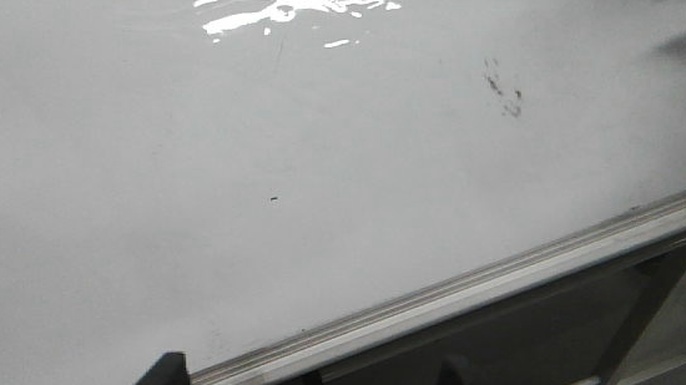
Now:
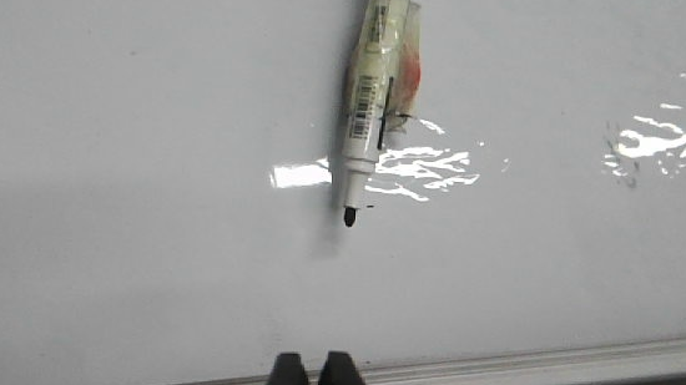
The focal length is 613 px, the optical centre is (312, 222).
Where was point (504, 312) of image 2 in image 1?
[417, 255]
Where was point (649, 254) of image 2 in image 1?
[540, 172]
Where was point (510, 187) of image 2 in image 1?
[402, 146]
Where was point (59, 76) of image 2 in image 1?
out of view
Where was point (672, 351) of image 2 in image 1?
[571, 250]
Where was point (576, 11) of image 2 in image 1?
out of view
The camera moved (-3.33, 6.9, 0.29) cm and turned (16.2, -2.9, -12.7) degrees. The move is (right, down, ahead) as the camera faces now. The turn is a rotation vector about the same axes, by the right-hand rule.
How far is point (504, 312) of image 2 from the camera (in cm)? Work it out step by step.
Same point in image 1: (417, 255)
Lens distortion: small
With the camera's turn undone = (417, 255) rotated by (-16.2, 2.9, 12.7) degrees = (426, 465)
Shift in y = 465 - 312 = 153 px
Pixels from centre = 465 - 222 = 243 px
Depth = (focal length * move down - pixels from centre * move ahead) / shift = (613 * 6.9 - 243 * 0.29) / 153 = (4229.7 - 70.47) / 153 = 4159.23 / 153 = 27.2 cm
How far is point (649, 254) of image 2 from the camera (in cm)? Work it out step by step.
Same point in image 1: (540, 172)
Lens distortion: small
With the camera's turn undone = (540, 172) rotated by (-16.2, 2.9, 12.7) degrees = (569, 405)
Shift in y = 405 - 254 = 151 px
Pixels from centre = 405 - 222 = 183 px
Depth = (focal length * move down - pixels from centre * move ahead) / shift = (613 * 6.9 - 183 * 0.29) / 151 = (4229.7 - 53.07) / 151 = 4176.63 / 151 = 27.7 cm
